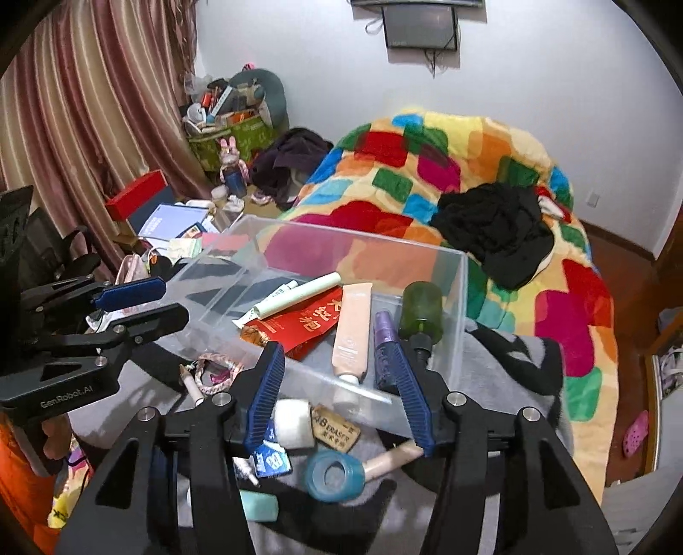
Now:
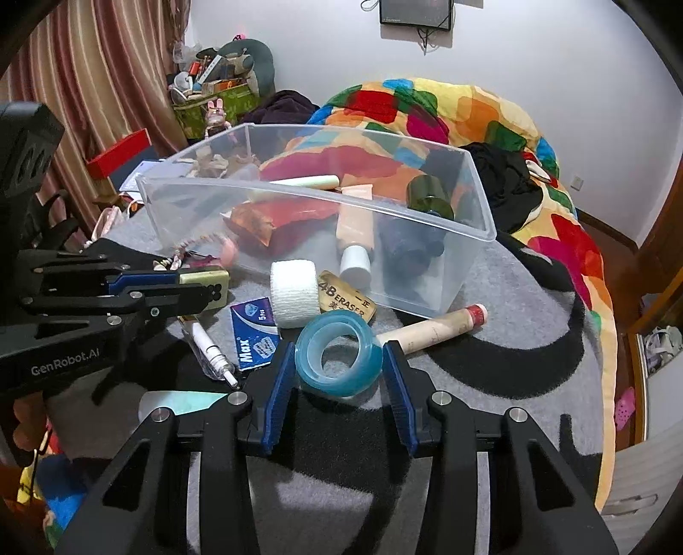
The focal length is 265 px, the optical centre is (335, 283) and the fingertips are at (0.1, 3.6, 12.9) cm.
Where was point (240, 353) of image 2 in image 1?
[256, 463]
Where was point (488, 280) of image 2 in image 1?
[470, 389]
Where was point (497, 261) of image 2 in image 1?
[481, 371]
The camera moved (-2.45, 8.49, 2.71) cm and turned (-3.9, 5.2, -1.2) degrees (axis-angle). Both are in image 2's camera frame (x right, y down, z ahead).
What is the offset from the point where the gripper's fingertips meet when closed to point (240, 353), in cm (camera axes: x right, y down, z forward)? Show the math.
Same point in image 1: (256, 463)
Lens distortion: too large to triangulate
Estimated depth ≈ 13.3 cm
Right of the camera ≈ -5.1 cm
Down from the camera ≈ 3.8 cm
From the fingertips = (right, down, depth) - fingertips = (-5.1, 3.8, 13.3) - (0.1, 3.6, 12.9) = (-5.2, 0.2, 0.4) cm
Would closing now pinch that exact spot? no
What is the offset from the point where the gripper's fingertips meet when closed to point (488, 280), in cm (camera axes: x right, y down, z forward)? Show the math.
Same point in image 1: (470, 389)
Lens distortion: too large to triangulate
Estimated depth ≈ 18.6 cm
Right of the camera ≈ 12.2 cm
Down from the camera ≈ -0.3 cm
From the fingertips = (right, down, depth) - fingertips = (12.2, -0.3, 18.6) - (0.1, 3.6, 12.9) = (12.1, -3.9, 5.7) cm
Would closing now pinch that exact spot? no
